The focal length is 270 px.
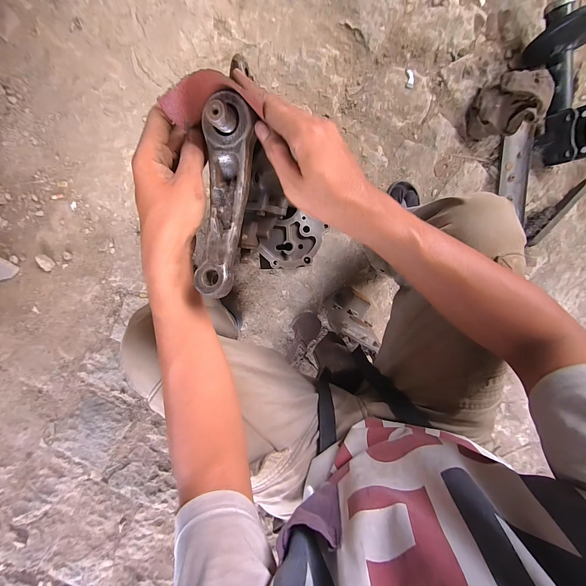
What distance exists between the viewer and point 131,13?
0.685 metres

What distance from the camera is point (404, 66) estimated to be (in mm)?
730

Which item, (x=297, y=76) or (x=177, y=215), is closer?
(x=177, y=215)

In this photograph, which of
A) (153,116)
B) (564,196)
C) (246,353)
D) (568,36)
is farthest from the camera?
(564,196)

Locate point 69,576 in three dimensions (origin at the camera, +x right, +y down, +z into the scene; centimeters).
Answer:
(-68.8, 87.3, 84.4)

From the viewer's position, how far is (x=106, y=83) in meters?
0.719

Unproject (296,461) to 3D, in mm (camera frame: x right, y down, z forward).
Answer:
(5, 225, 365)

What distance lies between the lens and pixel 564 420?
0.212m

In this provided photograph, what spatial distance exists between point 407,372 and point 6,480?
3.872ft

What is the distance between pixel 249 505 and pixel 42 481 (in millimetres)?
969

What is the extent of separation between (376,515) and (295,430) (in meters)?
0.157

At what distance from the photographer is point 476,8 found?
0.715 meters

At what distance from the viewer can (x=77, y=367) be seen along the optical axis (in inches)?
31.19

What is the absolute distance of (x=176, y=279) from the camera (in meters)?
0.254

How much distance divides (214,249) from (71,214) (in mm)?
756

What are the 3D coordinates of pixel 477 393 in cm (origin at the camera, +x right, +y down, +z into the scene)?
(23.0, 12.5, 34.1)

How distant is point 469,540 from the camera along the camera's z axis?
0.677ft

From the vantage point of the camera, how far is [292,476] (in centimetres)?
36.1

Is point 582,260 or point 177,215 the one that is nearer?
point 177,215

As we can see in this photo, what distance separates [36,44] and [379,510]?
1.153 meters

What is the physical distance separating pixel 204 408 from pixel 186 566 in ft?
0.375

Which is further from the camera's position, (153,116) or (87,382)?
(87,382)

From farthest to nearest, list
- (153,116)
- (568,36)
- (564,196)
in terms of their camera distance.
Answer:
(564,196)
(568,36)
(153,116)
